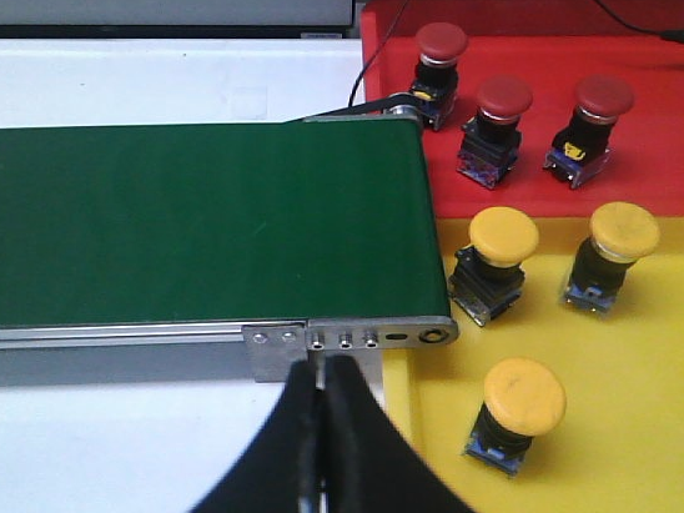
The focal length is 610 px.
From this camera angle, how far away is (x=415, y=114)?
0.413 meters

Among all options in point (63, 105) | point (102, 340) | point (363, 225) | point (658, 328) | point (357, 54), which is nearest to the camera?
point (102, 340)

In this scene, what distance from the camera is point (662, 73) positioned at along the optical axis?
543 millimetres

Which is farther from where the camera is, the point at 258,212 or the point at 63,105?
the point at 63,105

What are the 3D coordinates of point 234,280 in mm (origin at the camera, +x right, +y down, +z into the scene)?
(-59, 13, 333)

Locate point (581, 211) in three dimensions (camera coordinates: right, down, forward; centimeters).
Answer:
(15.8, -3.0, 41.4)

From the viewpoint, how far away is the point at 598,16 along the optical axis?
55.4 centimetres

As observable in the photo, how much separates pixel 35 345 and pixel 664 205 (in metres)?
0.394

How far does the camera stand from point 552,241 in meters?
0.423

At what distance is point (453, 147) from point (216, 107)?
0.659 ft

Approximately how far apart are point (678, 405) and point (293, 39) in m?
0.427

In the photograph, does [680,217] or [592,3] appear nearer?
[680,217]

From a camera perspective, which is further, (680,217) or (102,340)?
(680,217)

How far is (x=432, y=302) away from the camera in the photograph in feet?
1.072

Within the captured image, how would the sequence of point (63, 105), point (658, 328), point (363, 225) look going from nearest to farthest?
point (363, 225), point (658, 328), point (63, 105)

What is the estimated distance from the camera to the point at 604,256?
1.162ft

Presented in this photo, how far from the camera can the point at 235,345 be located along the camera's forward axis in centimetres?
38.9

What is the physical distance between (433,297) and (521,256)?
0.054 m

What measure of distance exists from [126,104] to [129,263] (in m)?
0.234

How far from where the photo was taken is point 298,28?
574mm

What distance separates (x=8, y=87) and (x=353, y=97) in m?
0.304

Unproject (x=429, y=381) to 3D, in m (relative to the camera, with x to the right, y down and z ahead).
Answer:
(0.053, 0.075, 0.376)

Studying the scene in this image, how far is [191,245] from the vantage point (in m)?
0.346
